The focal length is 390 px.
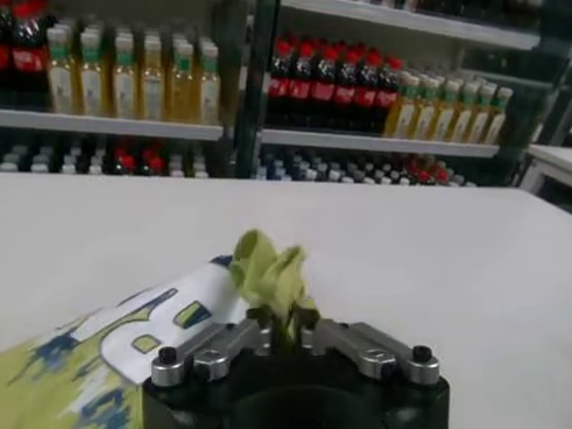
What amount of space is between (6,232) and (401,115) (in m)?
1.117

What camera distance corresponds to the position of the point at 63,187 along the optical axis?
1.562 ft

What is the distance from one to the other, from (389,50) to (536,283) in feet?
3.841

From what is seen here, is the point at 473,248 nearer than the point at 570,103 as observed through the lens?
Yes

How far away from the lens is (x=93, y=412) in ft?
0.726

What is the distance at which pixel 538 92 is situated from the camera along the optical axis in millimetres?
1266

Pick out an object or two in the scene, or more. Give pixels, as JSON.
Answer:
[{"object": "T-shirt", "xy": [265, 274]}]

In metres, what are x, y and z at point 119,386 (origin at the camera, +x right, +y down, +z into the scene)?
(-0.108, 0.111, 0.239)

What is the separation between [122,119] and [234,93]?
29.4 cm

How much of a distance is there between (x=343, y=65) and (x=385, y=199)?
621 millimetres

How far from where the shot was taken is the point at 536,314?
44.1 centimetres

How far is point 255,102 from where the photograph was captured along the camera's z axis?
3.153 feet

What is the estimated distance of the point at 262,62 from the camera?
3.019 feet

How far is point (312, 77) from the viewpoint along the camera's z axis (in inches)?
43.23

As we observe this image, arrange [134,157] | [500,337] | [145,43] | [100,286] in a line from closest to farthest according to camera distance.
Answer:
[100,286], [500,337], [145,43], [134,157]

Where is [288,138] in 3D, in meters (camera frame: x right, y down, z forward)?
(0.005, -0.218, 1.110)

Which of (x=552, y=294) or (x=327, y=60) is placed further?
(x=327, y=60)

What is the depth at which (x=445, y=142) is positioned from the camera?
1315mm
